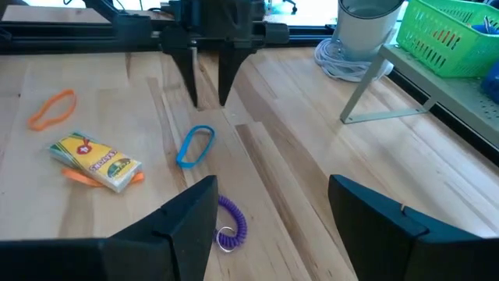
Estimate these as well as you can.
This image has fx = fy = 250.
Q: From the tips of the fingers, how far forward along the approach axis is the purple coil near column 231, row 242?
[A] 2.6 cm
[B] 1.3 cm
[C] 5.2 cm
[D] 10.3 cm
A: [D]
Q: Would a 20 cm advance of the TCP along its approach vector fall short of the yellow crayon box near column 86, row 154?
[A] Yes
[B] No
A: [B]
Q: The gripper should point straight at the purple coil near column 231, row 242. How far must it move in each in-plane direction?
[A] right by 3.5 cm / up by 12.8 cm
[B] left by 3.5 cm / down by 12.8 cm
[C] left by 3.5 cm / up by 12.8 cm
[D] right by 3.5 cm / down by 12.8 cm
A: [B]
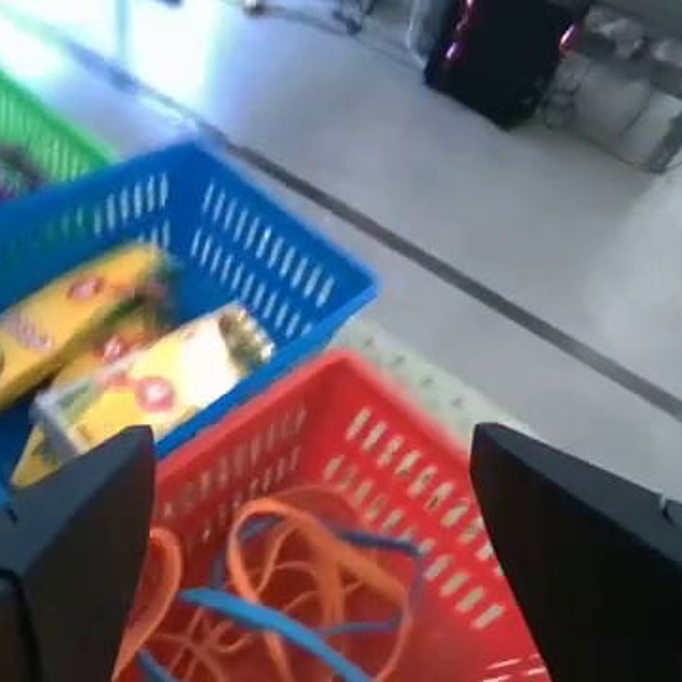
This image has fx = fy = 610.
Q: From the tips of the fingers, how far forward along the approach axis is the blue basket near column 173, row 199?
[A] 18.2 cm
[B] 29.6 cm
[C] 11.2 cm
A: [A]
Q: Would a 23 cm advance of the TCP along its approach vector fall short of the red basket near column 328, row 429?
[A] Yes
[B] No
A: [B]
Q: The gripper should point straight at the blue basket near column 173, row 199. How far must it move in each in-plane direction?
[A] right by 5.4 cm / up by 1.8 cm
[B] left by 5.4 cm / up by 1.8 cm
A: [B]
